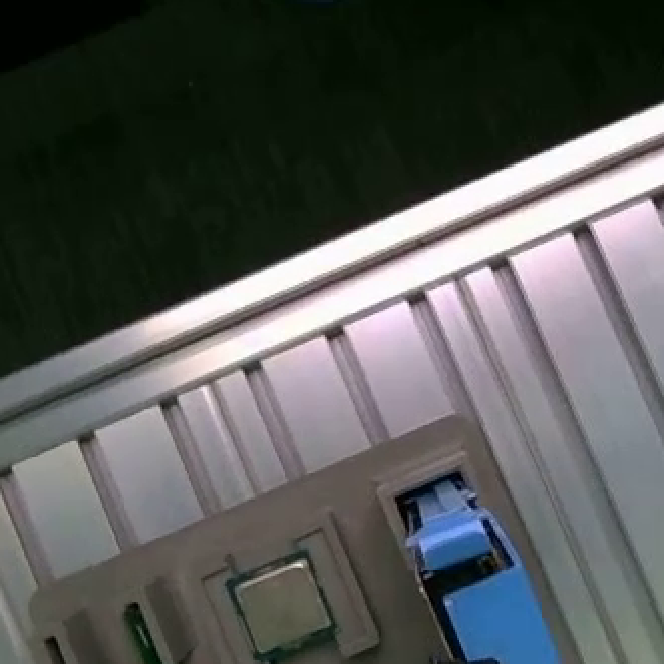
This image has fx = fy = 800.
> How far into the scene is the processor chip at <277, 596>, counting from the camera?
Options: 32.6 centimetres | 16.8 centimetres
32.6 centimetres
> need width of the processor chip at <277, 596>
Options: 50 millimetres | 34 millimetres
34 millimetres
